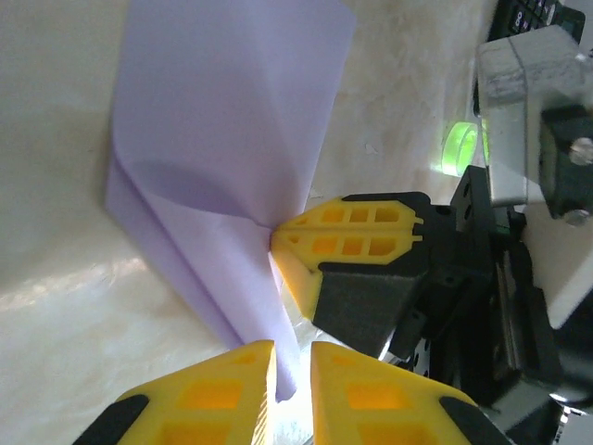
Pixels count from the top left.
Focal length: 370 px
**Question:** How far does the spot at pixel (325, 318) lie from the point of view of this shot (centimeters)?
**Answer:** Around 15.1 cm.

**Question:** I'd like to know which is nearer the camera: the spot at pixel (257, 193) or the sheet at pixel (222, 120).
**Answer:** The sheet at pixel (222, 120).

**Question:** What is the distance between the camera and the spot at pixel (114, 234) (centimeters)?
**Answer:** Around 11.4 cm.

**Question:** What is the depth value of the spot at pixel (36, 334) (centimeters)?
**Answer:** Around 10.5 cm.

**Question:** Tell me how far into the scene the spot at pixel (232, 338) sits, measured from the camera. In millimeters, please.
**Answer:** Around 166 mm.

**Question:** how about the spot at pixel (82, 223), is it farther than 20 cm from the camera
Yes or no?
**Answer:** No.

